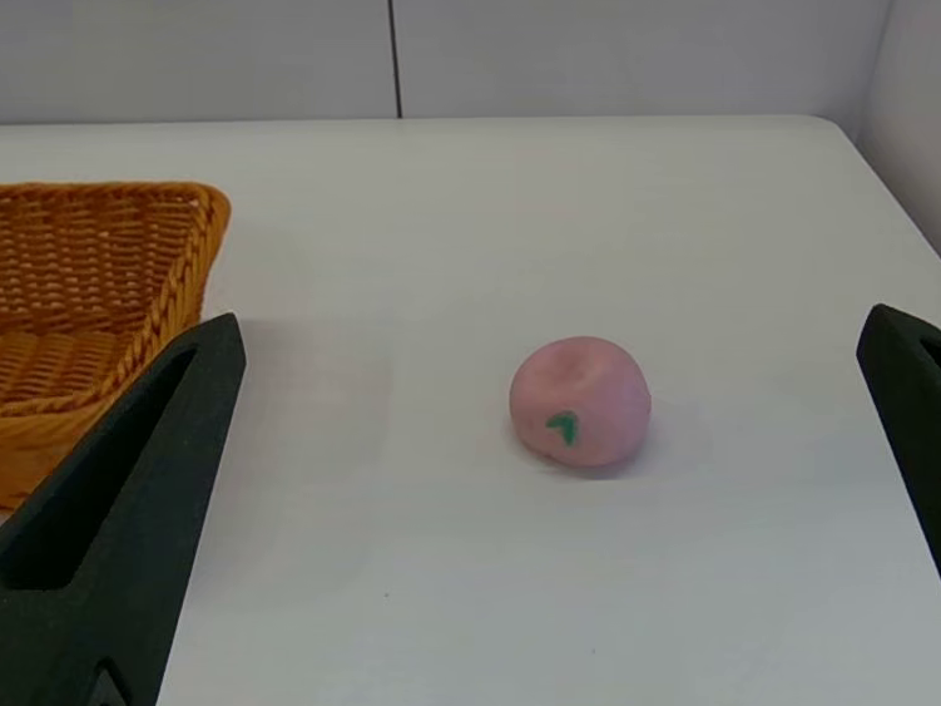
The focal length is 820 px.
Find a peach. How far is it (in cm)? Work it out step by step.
Position in the image: (580, 400)
Edges: (509, 405), (650, 405)
Apparent span = 650 - 509 = 141 px
Actual span ≈ 6.3 cm
Depth = focal length * actual span / apparent span = 820 * 6.3 / 141 = 36.6 cm
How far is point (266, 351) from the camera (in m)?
0.44
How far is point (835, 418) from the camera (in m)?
0.40
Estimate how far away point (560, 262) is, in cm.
50.0
